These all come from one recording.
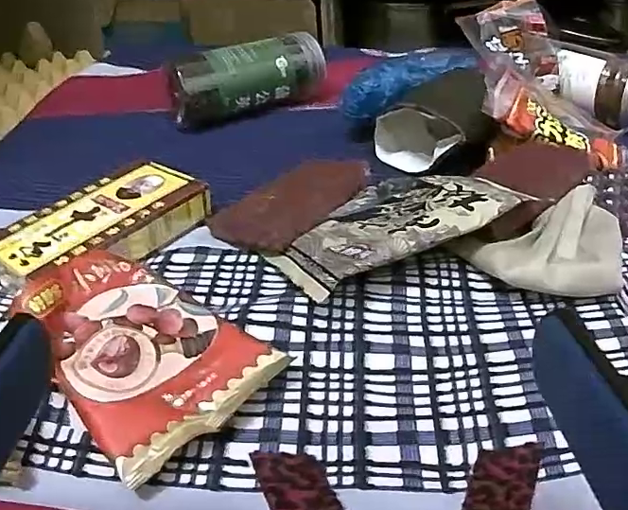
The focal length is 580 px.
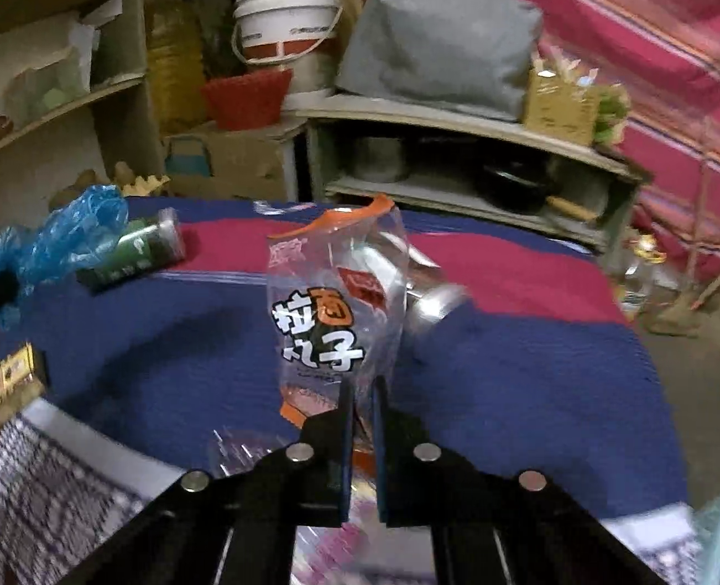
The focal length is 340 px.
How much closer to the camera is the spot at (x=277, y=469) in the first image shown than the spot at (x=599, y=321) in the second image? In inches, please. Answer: 2.1 in
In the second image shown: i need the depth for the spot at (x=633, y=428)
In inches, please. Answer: 6.8 in
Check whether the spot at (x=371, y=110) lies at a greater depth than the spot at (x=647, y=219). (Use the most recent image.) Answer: nope
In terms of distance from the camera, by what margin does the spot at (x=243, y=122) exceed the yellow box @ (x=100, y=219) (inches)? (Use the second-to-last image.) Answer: 6.4 in
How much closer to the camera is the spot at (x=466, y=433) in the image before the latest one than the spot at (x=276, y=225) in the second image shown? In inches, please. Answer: 6.3 in
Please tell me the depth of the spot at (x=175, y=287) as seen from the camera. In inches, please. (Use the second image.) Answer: 12.0 in
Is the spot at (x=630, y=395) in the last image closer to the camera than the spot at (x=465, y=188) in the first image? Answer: yep
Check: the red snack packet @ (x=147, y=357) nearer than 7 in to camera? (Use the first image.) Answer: nope
